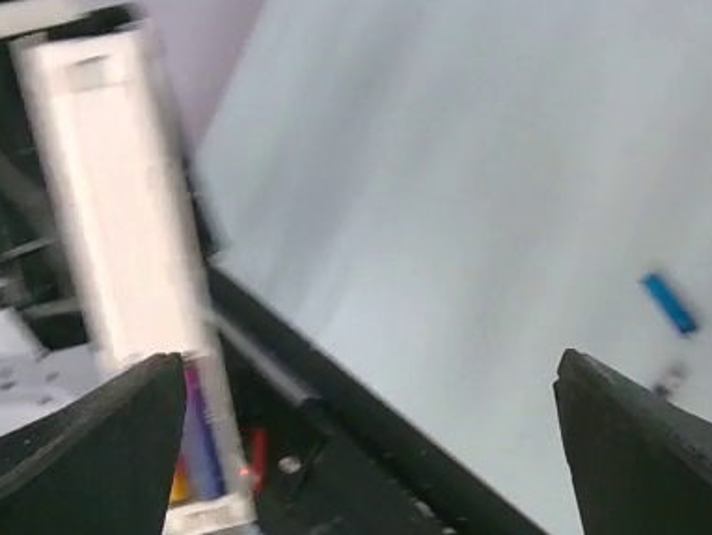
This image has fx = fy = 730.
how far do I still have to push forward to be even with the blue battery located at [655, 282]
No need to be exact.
19 centimetres
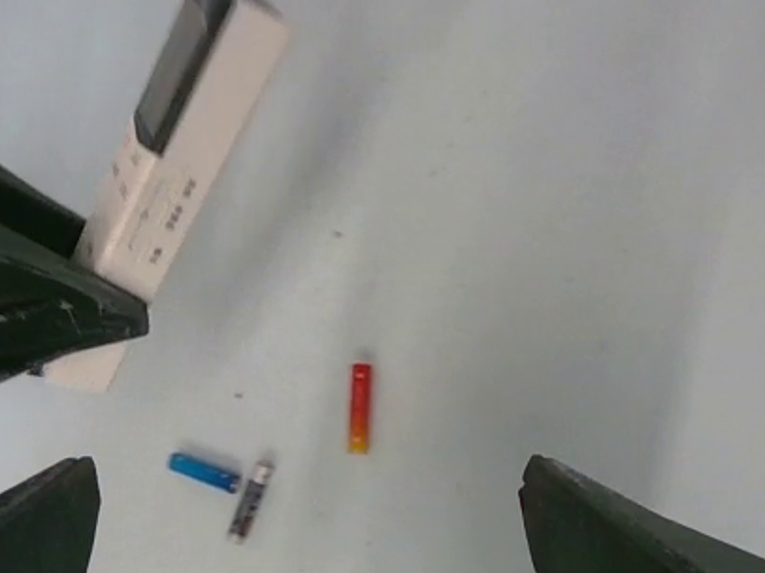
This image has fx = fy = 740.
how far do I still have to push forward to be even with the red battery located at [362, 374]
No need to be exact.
15 centimetres
